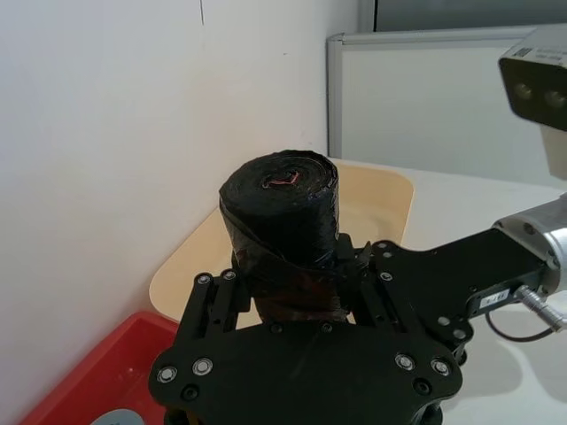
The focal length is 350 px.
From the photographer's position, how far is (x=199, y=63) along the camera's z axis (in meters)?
0.416

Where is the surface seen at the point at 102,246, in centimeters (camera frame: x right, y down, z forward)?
(-17.7, 3.2, 34.0)

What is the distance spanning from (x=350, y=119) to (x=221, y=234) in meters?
0.567

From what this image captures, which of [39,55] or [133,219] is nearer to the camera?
[39,55]

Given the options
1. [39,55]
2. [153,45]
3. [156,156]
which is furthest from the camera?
[156,156]

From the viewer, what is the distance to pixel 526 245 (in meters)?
0.217

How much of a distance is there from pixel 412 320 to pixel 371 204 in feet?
1.613

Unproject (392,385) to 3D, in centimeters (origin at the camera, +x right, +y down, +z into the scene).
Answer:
(3.1, 4.8, 9.7)

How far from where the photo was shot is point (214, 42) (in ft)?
1.424

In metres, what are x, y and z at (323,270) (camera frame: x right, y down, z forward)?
(0.017, 0.023, 0.140)

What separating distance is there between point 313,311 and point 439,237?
47.8 centimetres

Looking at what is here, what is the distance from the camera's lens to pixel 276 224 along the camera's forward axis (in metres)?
0.126

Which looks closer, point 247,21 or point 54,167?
point 54,167

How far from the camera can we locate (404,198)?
0.576 metres

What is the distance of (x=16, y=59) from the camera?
0.782ft

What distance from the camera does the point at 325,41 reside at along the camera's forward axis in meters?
0.815

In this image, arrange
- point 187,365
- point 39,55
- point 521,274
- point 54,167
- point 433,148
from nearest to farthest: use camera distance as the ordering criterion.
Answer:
point 187,365 → point 521,274 → point 39,55 → point 54,167 → point 433,148

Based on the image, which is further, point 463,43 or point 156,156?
point 463,43

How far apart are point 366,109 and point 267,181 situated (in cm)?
83.6

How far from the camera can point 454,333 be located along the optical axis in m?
0.171

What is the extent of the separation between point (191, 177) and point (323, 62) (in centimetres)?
54.3

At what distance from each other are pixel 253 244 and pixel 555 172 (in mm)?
192

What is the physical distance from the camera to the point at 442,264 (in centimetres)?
20.6
